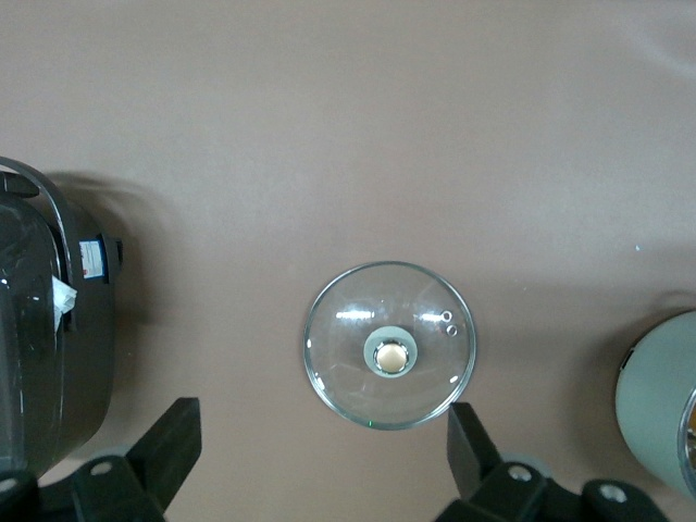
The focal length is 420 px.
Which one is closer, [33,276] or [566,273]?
[33,276]

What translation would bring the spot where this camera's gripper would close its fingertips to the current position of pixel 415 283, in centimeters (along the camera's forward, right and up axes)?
(42.0, 10.0, 3.8)

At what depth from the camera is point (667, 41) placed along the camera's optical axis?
1.800ft

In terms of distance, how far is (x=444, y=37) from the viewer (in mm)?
558

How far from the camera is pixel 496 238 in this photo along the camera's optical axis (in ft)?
1.891

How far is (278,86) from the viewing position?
22.44 inches

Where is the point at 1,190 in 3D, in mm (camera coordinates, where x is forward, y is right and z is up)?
(452, -378, 81)

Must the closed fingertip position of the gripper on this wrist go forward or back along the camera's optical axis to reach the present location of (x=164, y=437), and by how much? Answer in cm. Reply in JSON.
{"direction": "back", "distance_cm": 4.3}

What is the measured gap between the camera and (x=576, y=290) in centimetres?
57.8

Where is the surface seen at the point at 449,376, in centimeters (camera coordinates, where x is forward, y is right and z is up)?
(59.2, 13.8, -15.6)

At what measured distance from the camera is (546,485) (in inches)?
3.99

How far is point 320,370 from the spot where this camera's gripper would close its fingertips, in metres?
0.443

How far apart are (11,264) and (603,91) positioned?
0.736 meters

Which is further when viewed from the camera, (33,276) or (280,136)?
(280,136)

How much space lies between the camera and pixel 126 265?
0.596 m

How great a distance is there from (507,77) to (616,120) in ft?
0.513

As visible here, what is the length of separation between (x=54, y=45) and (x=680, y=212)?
2.898 ft

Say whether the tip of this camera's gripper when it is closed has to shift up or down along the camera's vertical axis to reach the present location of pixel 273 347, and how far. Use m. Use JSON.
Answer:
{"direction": "down", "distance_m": 0.054}

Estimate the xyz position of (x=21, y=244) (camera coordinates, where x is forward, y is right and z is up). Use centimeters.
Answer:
(44.0, -34.8, 2.3)

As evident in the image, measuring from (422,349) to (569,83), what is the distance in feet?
1.344

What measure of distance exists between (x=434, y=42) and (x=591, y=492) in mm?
581

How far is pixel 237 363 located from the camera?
0.602 metres

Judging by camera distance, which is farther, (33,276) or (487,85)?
(487,85)

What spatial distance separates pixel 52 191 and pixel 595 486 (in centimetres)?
54.2

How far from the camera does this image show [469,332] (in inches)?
22.97
